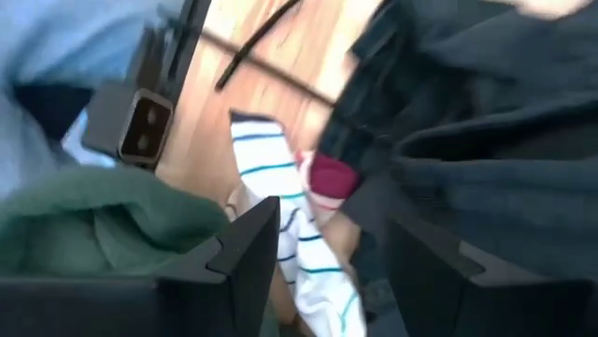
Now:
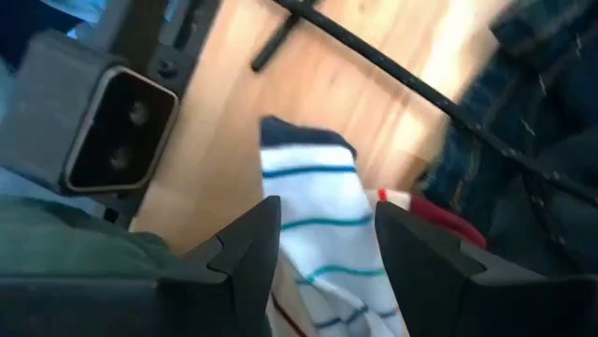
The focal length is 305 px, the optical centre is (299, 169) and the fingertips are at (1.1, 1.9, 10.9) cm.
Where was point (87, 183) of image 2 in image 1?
[129, 153]
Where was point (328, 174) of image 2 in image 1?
[269, 138]
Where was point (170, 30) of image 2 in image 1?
[165, 69]
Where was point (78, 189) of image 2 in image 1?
[124, 157]
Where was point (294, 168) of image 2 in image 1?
[250, 135]
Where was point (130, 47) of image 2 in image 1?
[145, 80]
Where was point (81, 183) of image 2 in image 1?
[126, 153]
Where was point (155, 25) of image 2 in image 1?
[157, 69]
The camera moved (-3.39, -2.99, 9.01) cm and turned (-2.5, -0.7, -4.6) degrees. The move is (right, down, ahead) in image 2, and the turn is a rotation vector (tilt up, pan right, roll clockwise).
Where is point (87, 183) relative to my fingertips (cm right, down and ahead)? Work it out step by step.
In image 1: (129, 153)
Lens distortion: small
With the camera's turn undone = (129, 153) rotated by (2.5, 0.7, 4.6) degrees = (136, 126)
Disparity in y = 126 - 183 = -57 px
Pixels from centre = 126 - 169 = -43 px
Depth = (focal length · move down - pixels from centre · move ahead) / disparity = (305 · (-2.99) - (-43) · 9.01) / (-57) = (-911.95 - (-387.43)) / (-57) = -524.52 / (-57) = 9.2 cm
Right of the camera = (x - centre x) · depth / focal length = (87 - 299) · 9.2 / 305 = -6.4 cm
Down from the camera = (y - centre y) · depth / focal length = (183 - 169) · 9.2 / 305 = 0.4 cm
From the fingertips = (right, down, depth) - fingertips = (-6.4, 0.4, 9.2) - (1.1, 1.9, 10.9) = (-7.5, -1.5, -1.7) cm
Between the fingers? no
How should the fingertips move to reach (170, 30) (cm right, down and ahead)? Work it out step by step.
In image 1: (165, 69)
Lens distortion: small, but the parallax is too slight for a reliable depth
Estimated depth ≈ 12.8 cm
Right of the camera = (x - centre x) · depth / focal length = (170 - 299) · 12.8 / 305 = -5.4 cm
Down from the camera = (y - centre y) · depth / focal length = (30 - 169) · 12.8 / 305 = -5.8 cm
From the fingertips = (right, down, depth) - fingertips = (-5.4, -5.8, 12.8) - (1.1, 1.9, 10.9) = (-6.5, -7.7, 1.9) cm
Between the fingers? no
